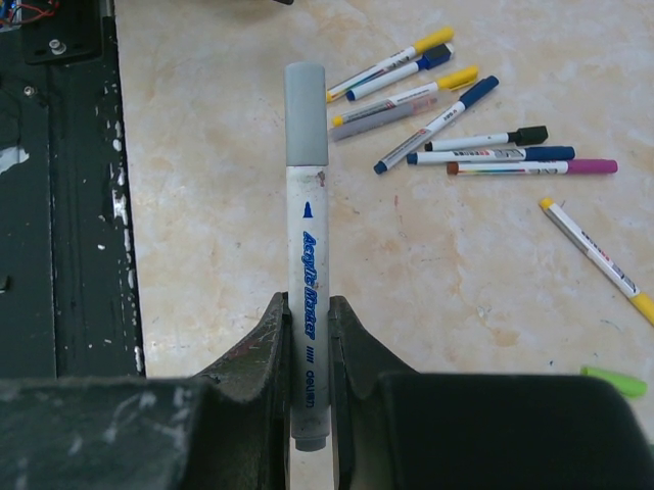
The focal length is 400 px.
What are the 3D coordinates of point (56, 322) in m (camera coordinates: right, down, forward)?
(-0.214, 0.058, 0.314)

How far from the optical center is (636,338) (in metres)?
0.306

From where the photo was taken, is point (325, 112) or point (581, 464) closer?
point (581, 464)

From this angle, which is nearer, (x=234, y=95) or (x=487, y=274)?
(x=487, y=274)

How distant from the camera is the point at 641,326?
1.011ft

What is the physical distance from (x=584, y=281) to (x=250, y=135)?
0.305 metres

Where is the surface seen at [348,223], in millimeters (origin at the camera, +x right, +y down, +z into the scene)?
(18, -21, 335)

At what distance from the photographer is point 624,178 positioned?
1.119 feet

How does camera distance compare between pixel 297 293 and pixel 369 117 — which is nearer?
pixel 297 293

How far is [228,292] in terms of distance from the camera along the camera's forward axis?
1.054ft

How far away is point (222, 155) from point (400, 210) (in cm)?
16.3

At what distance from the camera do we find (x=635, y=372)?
0.299m

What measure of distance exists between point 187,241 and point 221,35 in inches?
8.29

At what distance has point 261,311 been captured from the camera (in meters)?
0.317

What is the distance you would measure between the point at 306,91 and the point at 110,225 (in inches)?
11.16

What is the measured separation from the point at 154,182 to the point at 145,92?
0.309 feet

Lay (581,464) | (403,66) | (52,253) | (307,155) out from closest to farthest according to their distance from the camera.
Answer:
1. (581,464)
2. (307,155)
3. (52,253)
4. (403,66)

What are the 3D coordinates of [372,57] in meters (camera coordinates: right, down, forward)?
(0.043, -0.181, 0.378)

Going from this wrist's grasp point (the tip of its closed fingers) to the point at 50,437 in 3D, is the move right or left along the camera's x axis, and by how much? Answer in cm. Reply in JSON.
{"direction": "left", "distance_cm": 1.8}

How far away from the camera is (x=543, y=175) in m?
0.343

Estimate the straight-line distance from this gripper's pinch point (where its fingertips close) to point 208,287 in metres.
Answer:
0.196

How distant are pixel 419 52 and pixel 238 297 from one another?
0.276 m

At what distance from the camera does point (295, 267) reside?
0.122 metres

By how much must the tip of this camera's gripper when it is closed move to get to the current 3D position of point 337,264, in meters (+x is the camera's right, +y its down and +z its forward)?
(0.012, -0.007, 0.177)

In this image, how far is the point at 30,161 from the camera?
349 mm

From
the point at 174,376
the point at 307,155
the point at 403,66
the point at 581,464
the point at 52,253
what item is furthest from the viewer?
the point at 403,66

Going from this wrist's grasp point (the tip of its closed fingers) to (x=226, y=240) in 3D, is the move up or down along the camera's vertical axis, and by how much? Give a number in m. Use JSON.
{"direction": "up", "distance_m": 0.027}
